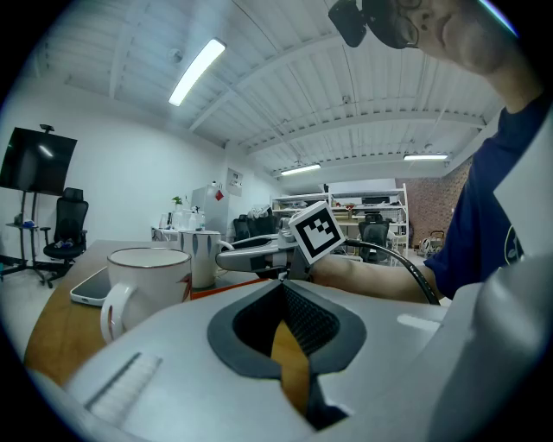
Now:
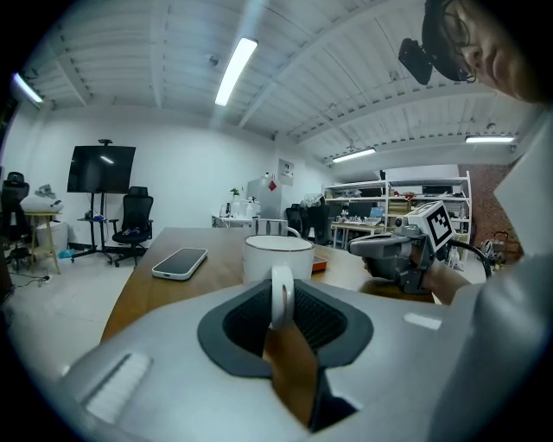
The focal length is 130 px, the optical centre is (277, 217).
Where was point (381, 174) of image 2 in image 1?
[324, 188]
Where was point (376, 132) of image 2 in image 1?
[322, 149]
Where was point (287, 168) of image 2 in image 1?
[235, 178]
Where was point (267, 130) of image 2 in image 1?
[218, 138]
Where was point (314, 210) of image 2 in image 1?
[261, 220]
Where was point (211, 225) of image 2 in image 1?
[150, 238]
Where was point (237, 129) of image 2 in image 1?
[188, 132]
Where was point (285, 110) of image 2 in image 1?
[239, 119]
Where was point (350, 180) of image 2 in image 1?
[296, 193]
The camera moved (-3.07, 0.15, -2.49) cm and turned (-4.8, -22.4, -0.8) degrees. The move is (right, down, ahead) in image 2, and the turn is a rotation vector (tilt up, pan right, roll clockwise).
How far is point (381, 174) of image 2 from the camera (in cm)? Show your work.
Match in image 1: (324, 188)
Lens distortion: too large to triangulate
Depth ~ 428.9 cm
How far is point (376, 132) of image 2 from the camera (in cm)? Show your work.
Match in image 1: (322, 149)
Lens distortion: too large to triangulate
Depth ~ 235.3 cm
